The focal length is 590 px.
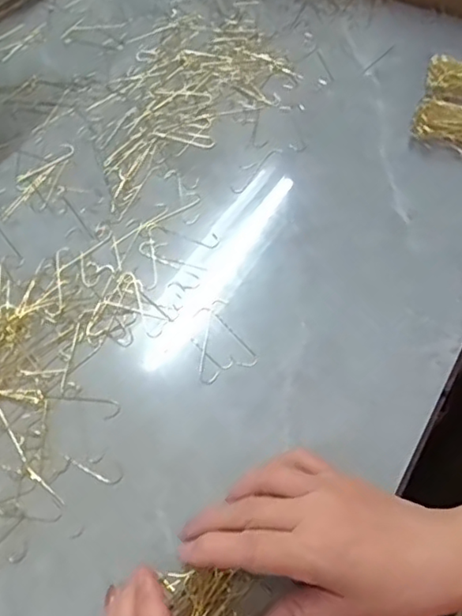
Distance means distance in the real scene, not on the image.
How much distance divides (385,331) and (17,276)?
29.6cm

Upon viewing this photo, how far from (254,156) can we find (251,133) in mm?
33

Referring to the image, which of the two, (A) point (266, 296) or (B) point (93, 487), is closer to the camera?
(B) point (93, 487)

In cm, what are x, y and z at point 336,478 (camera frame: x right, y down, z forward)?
(6.3, 10.2, 35.1)

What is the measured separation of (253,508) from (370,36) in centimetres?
51.8

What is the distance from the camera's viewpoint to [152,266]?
0.48 m

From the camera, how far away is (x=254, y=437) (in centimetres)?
39.9

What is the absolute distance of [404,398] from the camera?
0.41 meters

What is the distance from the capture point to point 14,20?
68.7 centimetres

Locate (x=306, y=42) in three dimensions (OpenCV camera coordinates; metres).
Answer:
(0.082, -0.286, 0.630)

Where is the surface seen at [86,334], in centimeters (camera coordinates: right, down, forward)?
(-10.9, 2.0, 45.1)

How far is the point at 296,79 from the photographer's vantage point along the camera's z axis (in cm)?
59.8

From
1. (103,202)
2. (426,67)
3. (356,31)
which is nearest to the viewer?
(103,202)

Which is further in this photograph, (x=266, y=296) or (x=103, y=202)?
(x=103, y=202)

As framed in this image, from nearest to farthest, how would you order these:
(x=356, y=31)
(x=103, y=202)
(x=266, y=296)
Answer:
(x=266, y=296) < (x=103, y=202) < (x=356, y=31)

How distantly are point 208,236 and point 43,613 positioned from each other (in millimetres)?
294

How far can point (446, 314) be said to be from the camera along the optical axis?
1.446 feet

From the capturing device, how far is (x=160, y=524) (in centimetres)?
37.4

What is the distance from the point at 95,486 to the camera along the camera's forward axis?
39.1 centimetres

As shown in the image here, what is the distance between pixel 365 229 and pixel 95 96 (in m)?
0.31

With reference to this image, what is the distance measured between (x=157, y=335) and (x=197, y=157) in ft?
0.62

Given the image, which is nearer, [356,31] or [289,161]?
[289,161]

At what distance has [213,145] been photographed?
55.5 cm
